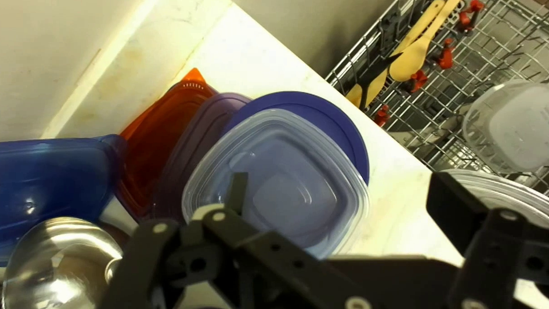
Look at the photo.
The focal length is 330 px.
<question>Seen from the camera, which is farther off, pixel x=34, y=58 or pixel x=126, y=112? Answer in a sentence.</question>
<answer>Pixel x=126, y=112 is deeper.</answer>
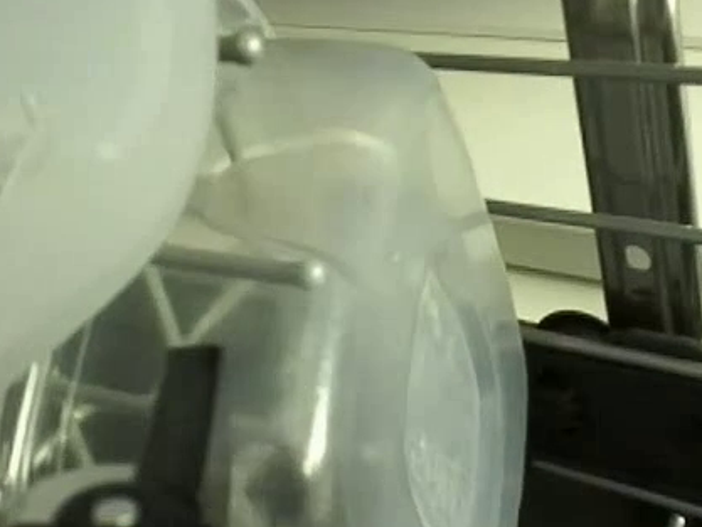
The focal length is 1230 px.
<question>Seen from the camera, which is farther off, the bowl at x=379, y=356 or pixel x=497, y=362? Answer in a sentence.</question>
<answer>Pixel x=497, y=362 is deeper.</answer>
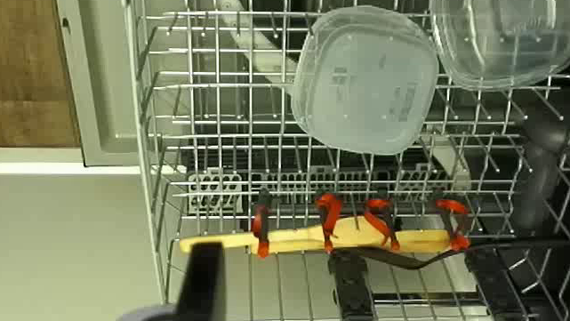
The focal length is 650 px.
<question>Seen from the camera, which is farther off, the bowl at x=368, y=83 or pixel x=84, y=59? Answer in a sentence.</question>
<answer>Pixel x=84, y=59 is deeper.</answer>
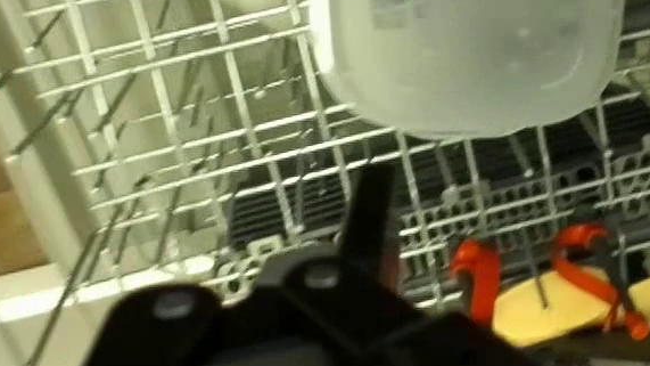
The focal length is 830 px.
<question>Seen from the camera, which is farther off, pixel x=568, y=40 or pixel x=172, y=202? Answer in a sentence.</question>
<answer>Pixel x=172, y=202 is deeper.</answer>
